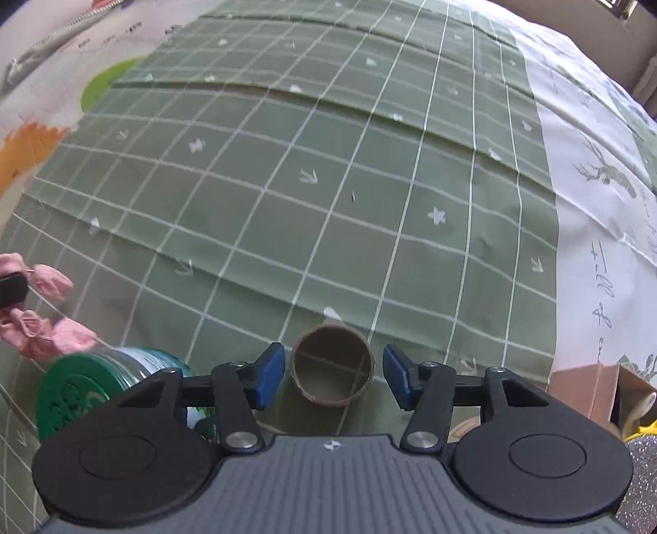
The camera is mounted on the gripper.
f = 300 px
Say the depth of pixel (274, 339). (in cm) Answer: 17.8 cm
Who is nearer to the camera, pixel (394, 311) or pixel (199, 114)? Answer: pixel (394, 311)
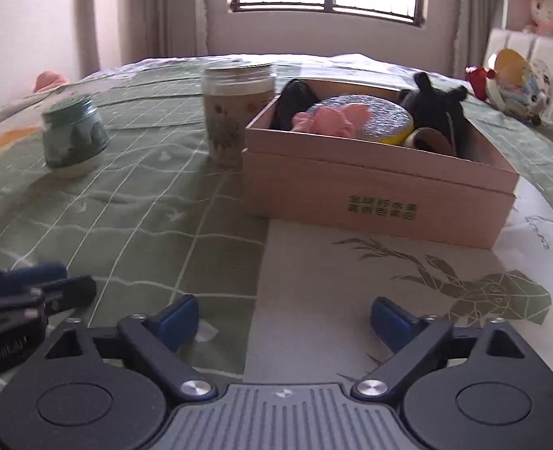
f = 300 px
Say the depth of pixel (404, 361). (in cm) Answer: 6.4 cm
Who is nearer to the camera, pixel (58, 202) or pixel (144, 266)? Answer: pixel (144, 266)
